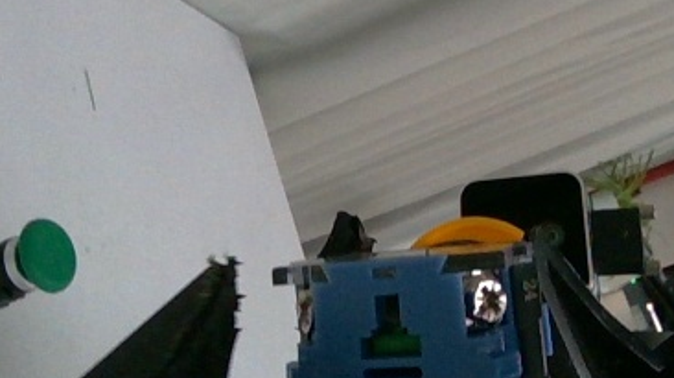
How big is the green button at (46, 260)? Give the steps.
Actual size ≈ 3.5 cm
Endpoints: (46, 220), (46, 290)
Apparent size = 290 - 220 = 70 px
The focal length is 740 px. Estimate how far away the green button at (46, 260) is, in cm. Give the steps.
Distance from the camera = focal length × actual size / apparent size = 740 × 3.5 / 70 = 37.0 cm
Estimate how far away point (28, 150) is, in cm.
49.3
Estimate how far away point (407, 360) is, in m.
0.098
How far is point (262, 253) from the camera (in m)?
0.796
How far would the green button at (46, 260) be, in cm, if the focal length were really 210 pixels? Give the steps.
Distance from the camera = focal length × actual size / apparent size = 210 × 3.5 / 70 = 10.5 cm
